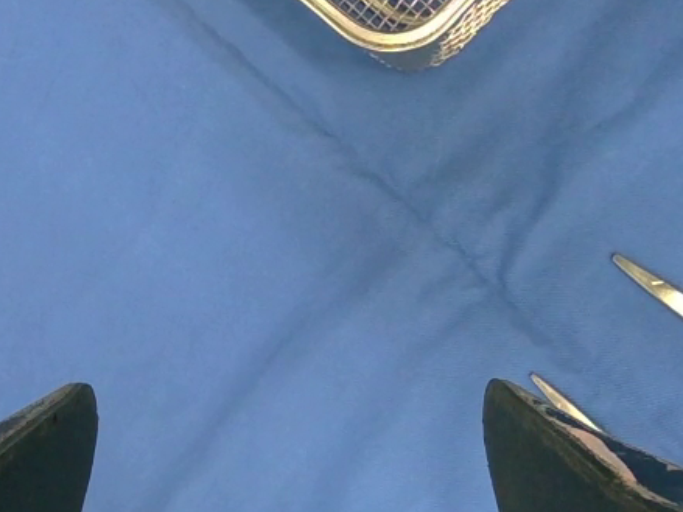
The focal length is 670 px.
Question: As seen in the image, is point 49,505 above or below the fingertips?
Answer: below

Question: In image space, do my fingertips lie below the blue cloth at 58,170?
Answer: yes

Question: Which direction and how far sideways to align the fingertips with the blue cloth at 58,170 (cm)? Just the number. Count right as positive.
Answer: -11.9

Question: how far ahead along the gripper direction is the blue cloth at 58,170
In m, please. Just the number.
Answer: 0.196

